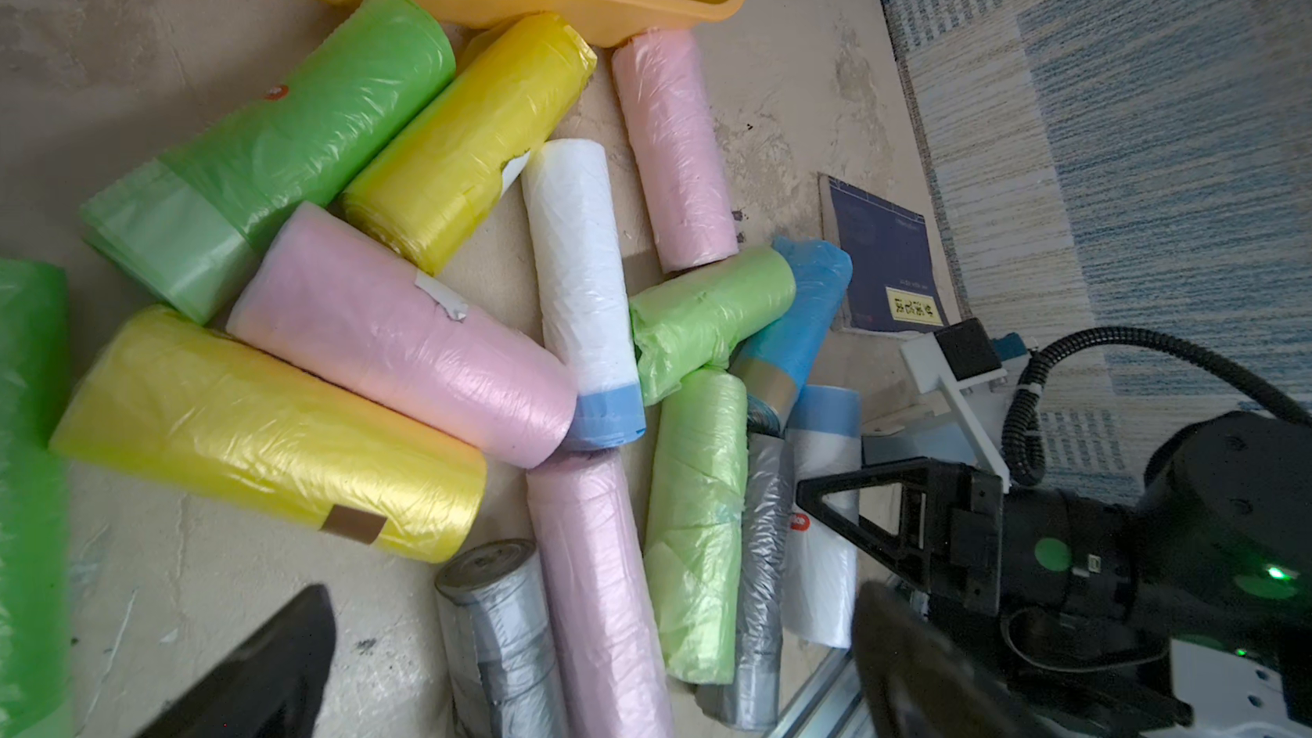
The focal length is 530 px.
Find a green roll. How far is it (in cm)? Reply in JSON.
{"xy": [191, 217], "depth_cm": 16.8}
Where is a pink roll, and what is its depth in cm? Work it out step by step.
Position in the image: (336, 305)
Endpoints: (262, 265), (571, 419)
Size in pixels = sqrt((571 - 262)**2 + (419 - 265)**2) = 345 px
Physical size ~ 12.6 cm
Distance = focal length * physical size / size in pixels = 530 * 12.6 / 345 = 19.4 cm
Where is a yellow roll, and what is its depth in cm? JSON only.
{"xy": [191, 412], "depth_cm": 15.6}
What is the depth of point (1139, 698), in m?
0.31
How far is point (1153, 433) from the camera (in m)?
0.54
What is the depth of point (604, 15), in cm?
26.7
